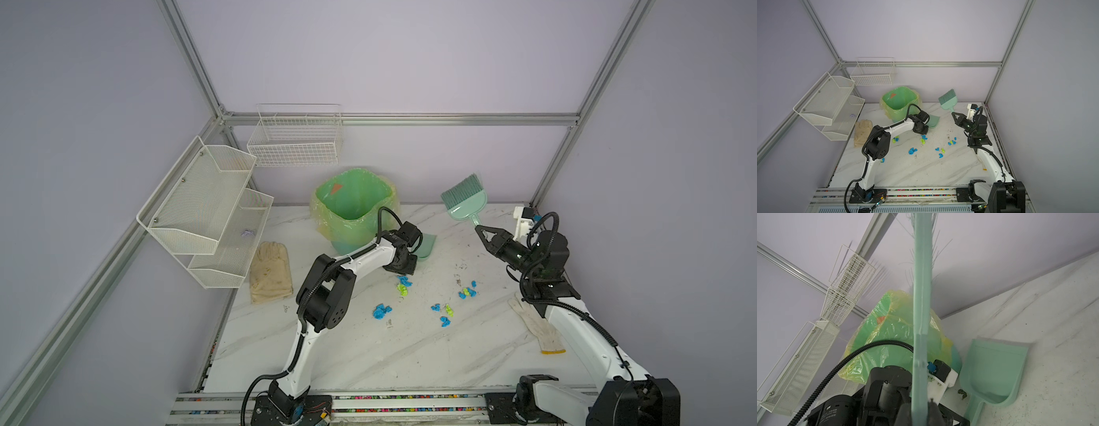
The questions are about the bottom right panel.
**Please tell me the depth of the surface at (835, 320) as seen from the camera.
a: 135.4 centimetres b: 65.2 centimetres**
b: 65.2 centimetres

**Please tell me the depth of the surface at (1034, 234) as seen from the camera.
a: 39.4 centimetres b: 69.8 centimetres c: 22.2 centimetres**
a: 39.4 centimetres

**Please tell me the depth of the surface at (1001, 299) as seen from the camera.
a: 93.5 centimetres b: 50.2 centimetres**
b: 50.2 centimetres

**Please tell me the depth of the surface at (967, 422) as seen from the camera.
a: 16.6 centimetres b: 35.6 centimetres c: 7.8 centimetres d: 3.6 centimetres**
b: 35.6 centimetres

